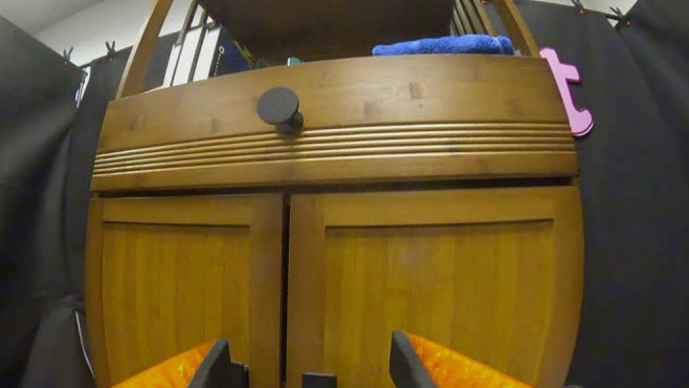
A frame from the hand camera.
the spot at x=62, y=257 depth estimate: 0.789 m
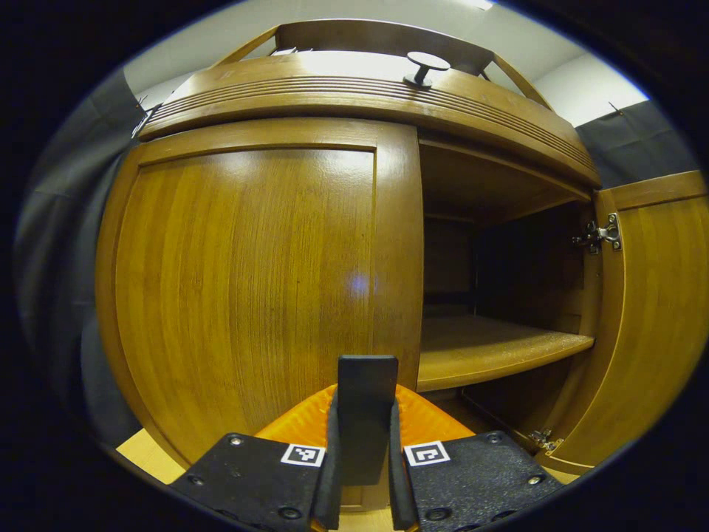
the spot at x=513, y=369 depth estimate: 0.162 m
